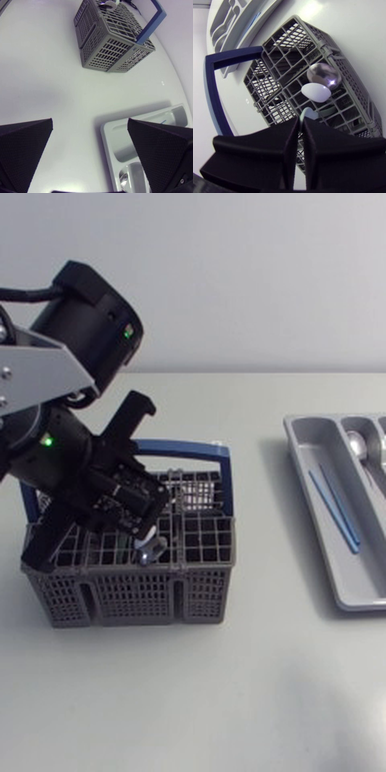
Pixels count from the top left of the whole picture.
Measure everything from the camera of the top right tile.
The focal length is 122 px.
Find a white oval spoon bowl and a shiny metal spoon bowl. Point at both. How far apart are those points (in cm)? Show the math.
White oval spoon bowl: at (316, 92), depth: about 10.7 cm
Shiny metal spoon bowl: at (324, 73), depth: about 10.5 cm
Difference in the image plane: about 1.8 cm
Depth difference = 10.7 - 10.5 = 0.2 cm
Total distance = sqrt(difference in the image plane^2 + depth difference^2) = sqrt(1.8^2 + 0.2^2) = 1.8 cm
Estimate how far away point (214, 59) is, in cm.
9.4
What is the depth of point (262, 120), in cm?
40.1
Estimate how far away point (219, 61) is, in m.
0.099
